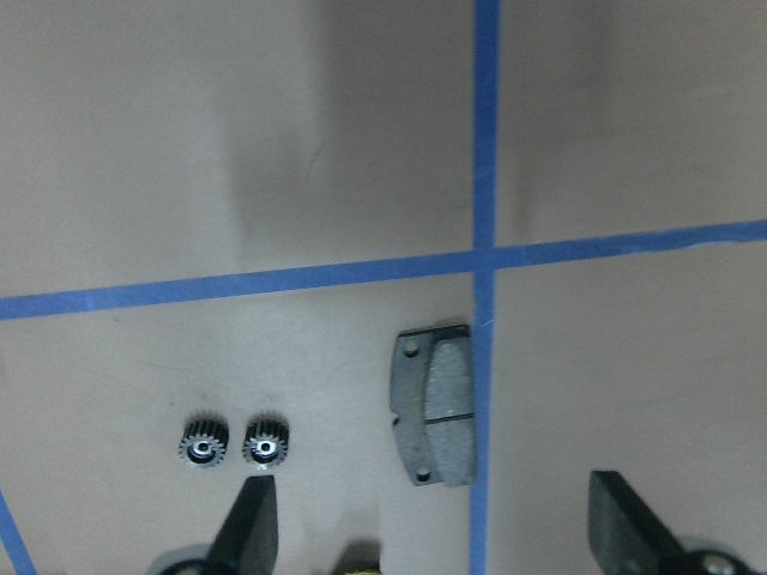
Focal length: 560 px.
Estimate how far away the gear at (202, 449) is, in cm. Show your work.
Physical size ≈ 2.3 cm
Endpoints: (199, 468), (207, 419)
Apparent size = sqrt((207 - 199)^2 + (468 - 419)^2) = 50 px
Depth = focal length * physical size / apparent size = 560 * 2.3 / 50 = 25.8 cm
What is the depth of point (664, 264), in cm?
26.2
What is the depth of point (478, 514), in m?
0.31
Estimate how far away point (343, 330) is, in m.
0.26
